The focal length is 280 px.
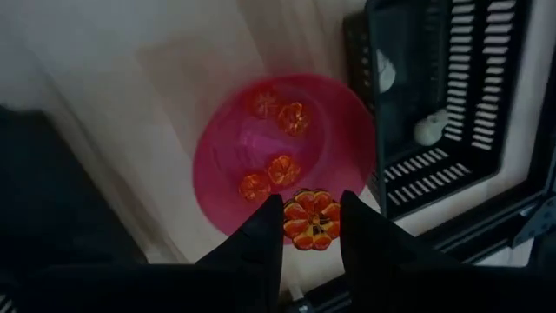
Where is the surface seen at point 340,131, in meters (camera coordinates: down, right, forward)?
(-0.019, 0.046, 0.210)

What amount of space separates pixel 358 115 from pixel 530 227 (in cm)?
32.8

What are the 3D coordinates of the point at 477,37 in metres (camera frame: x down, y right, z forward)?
(-0.085, 0.141, 0.199)

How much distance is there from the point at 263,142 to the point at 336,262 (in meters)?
0.161

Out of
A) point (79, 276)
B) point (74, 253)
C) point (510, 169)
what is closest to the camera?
point (79, 276)

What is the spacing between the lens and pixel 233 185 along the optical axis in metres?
0.205

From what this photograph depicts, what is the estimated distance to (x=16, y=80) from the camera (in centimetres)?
15.0

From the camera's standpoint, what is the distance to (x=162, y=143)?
0.188m

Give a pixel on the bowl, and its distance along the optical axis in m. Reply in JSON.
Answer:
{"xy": [228, 149], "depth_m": 0.200}

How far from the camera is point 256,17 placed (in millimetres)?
175

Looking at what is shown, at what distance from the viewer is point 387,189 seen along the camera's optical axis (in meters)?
0.234

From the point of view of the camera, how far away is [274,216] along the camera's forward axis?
86 mm

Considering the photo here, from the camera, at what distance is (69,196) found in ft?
0.582

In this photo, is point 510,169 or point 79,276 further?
point 510,169

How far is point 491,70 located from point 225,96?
0.188 meters

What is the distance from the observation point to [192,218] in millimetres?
219

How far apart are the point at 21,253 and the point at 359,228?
0.727 feet

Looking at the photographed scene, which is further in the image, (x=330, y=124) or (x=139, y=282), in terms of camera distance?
(x=330, y=124)

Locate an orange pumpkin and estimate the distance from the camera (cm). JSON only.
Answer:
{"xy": [312, 216], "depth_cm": 10.0}
